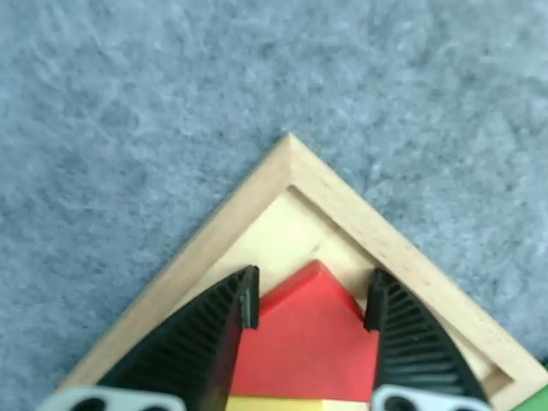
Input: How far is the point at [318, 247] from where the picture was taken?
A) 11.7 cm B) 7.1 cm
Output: A
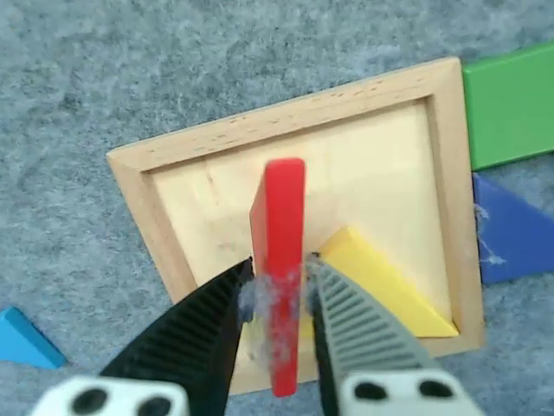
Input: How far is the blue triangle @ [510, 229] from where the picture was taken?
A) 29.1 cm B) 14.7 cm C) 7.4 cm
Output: B
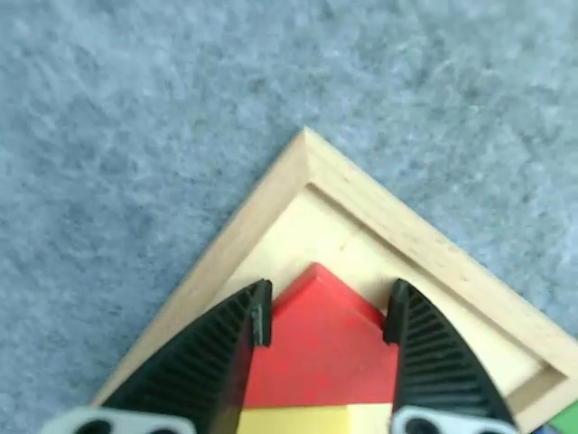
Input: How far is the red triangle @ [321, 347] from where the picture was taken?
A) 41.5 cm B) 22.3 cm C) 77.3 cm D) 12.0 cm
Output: D
